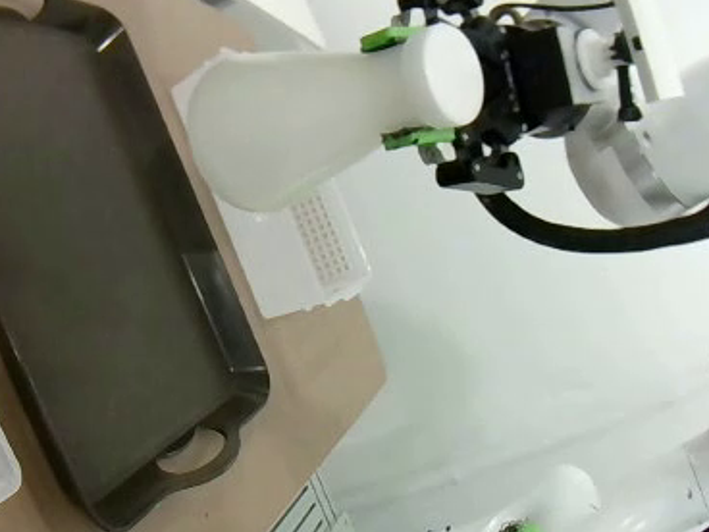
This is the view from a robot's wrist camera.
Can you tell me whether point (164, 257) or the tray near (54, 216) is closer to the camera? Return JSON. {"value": "tray near (54, 216)"}
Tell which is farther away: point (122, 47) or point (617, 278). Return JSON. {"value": "point (617, 278)"}
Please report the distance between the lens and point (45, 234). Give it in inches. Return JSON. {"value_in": 17}
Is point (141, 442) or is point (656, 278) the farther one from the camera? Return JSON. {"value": "point (656, 278)"}
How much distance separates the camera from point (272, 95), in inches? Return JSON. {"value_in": 16}
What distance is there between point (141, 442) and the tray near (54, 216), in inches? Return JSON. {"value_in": 7}
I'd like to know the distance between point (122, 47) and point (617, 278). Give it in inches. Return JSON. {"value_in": 55}
